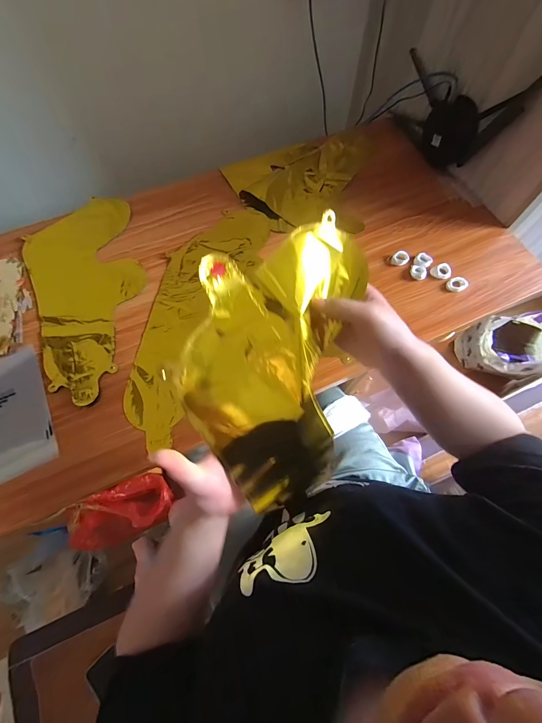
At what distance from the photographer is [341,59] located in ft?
2.50

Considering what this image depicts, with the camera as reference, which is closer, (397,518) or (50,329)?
(397,518)

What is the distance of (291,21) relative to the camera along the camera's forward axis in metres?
0.62

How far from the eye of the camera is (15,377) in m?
0.47

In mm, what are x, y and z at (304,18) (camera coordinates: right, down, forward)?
(70, -721, 610)

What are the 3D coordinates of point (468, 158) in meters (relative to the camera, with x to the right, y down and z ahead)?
(0.392, -0.402, 0.576)

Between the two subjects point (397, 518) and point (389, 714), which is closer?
point (389, 714)

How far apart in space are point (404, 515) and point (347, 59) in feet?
3.45

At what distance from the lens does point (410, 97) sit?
647 millimetres

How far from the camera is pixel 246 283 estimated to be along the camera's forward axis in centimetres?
28.7

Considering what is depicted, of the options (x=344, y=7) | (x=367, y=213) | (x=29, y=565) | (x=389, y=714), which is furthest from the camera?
(x=29, y=565)

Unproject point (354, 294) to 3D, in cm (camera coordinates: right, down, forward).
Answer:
(9.2, -7.4, 32.2)

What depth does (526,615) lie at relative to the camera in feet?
0.57

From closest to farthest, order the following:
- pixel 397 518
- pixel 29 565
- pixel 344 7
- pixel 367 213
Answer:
pixel 397 518 → pixel 367 213 → pixel 344 7 → pixel 29 565

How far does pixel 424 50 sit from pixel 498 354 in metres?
0.94

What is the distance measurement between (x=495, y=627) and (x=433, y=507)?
0.352 feet

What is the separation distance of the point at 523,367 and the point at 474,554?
110.8 cm

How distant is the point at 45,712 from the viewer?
0.56 metres

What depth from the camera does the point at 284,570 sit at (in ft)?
0.96

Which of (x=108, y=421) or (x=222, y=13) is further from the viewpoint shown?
(x=222, y=13)

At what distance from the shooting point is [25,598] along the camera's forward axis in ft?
2.78

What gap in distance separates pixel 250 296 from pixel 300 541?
269 mm

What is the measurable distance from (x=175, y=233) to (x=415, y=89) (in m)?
0.61
